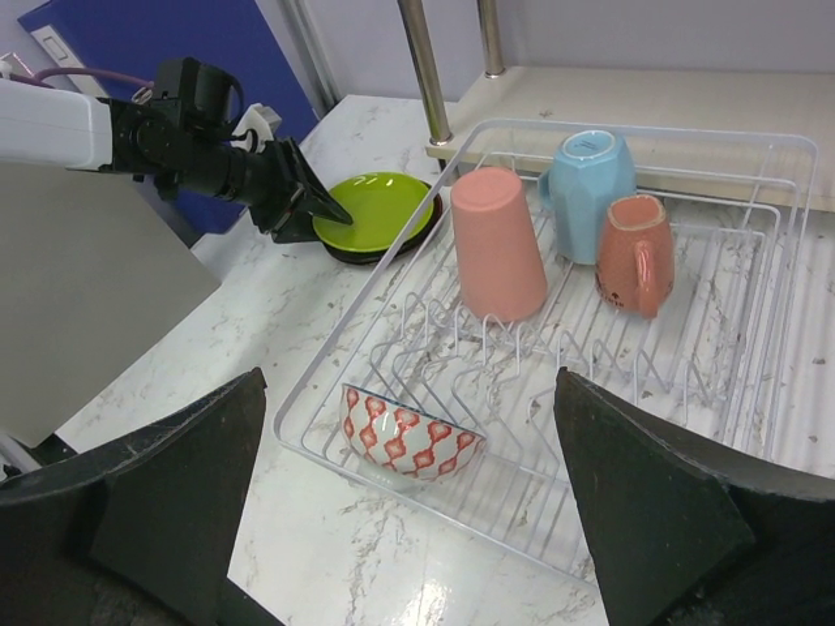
(1) Shifting the gripper to the camera's left: is that moving closer to the light blue cup?
[A] no
[B] yes
Solution: [A]
(2) Would tapping the light blue cup from the left move it closer to the middle of the image?
[A] yes
[B] no
Solution: [B]
(3) If the terracotta mug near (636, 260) were pushed sideways toward the image's nearest edge, would it go left or right?
[A] left
[B] right
Solution: [B]
(4) Suppose a half-photo thumbnail must exclude the part of the dish rack near (699, 365). Which half, right or left, should it show?
[A] left
[B] right
Solution: [A]
